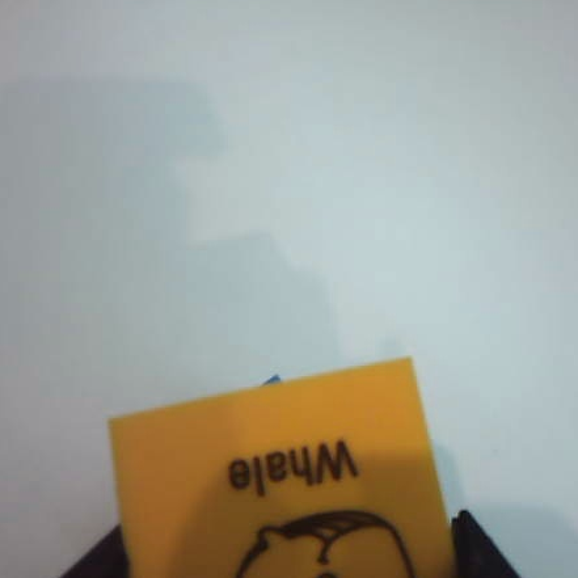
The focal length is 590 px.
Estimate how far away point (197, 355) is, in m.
0.214
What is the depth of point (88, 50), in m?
0.249
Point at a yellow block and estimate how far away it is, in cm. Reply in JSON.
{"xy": [283, 493], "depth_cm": 9.4}
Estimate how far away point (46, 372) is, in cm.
20.6
